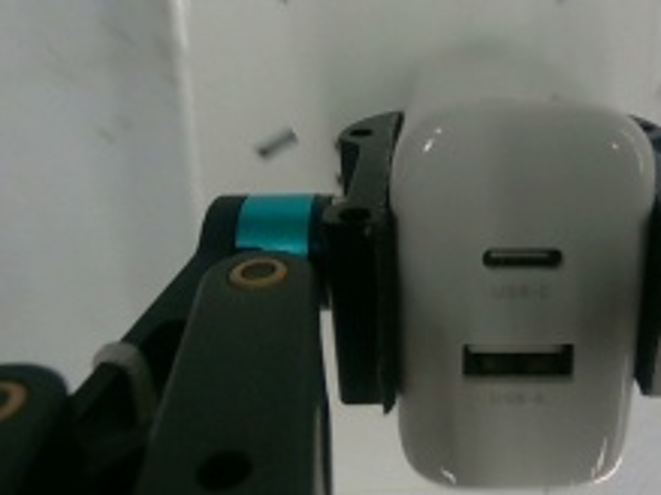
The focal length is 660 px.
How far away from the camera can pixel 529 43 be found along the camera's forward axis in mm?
112

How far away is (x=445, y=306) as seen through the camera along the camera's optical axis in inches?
3.41

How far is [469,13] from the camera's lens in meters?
0.112

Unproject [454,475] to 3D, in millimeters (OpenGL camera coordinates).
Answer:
(18, -34, -97)

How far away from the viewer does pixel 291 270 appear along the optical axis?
0.250 feet

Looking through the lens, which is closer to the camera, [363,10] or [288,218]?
[288,218]

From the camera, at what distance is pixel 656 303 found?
0.079 meters

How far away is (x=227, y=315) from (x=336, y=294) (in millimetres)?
19

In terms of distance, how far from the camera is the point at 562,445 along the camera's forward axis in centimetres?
9.2

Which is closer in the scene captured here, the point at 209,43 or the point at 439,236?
the point at 439,236

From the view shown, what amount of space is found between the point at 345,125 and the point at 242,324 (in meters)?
0.061

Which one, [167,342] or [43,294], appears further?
[43,294]

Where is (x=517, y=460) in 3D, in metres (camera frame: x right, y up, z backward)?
(0.027, -0.031, -0.094)

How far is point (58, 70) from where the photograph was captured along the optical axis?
0.498 ft

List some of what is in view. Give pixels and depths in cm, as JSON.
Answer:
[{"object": "white USB charger", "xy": [520, 297], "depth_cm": 8.3}]

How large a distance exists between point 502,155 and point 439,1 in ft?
0.150

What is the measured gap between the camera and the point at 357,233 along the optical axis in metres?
0.081

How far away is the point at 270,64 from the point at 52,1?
0.059 m
